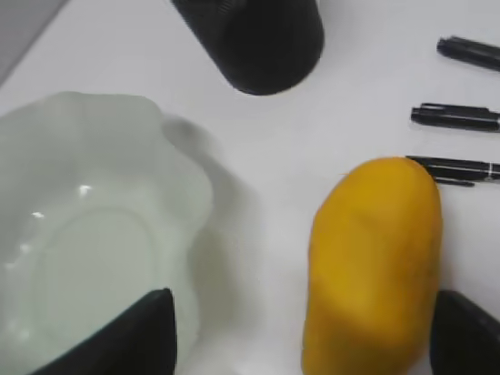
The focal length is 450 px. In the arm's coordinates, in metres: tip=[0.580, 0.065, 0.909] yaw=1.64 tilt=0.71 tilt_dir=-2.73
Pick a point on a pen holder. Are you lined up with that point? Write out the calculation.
Pen holder: at (259, 41)
Spot straight below the gripper: (349, 335)
Gap right in the picture ≈ -0.049 m
Gap up in the picture ≈ 0.164 m
Picture right, in the arm's axes = (cos(yaw), sin(yaw)) = (cos(1.64), sin(1.64)) = (-0.069, 0.998)
Picture up, in the arm's axes = (-sin(yaw), cos(yaw)) = (-0.998, -0.069)
Move = gap right × picture right + gap up × picture up = -0.049 × (-0.069, 0.998) + 0.164 × (-0.998, -0.069) = (-0.160, -0.060) m
Target = tip + move = (0.580, 0.065) + (-0.160, -0.060) = (0.420, 0.005) m
Distance to move = √((-0.160)² + (-0.060)²) = 0.171 m
Lined up (within 0.02 m)? 0.171 ≥ 0.02, so no
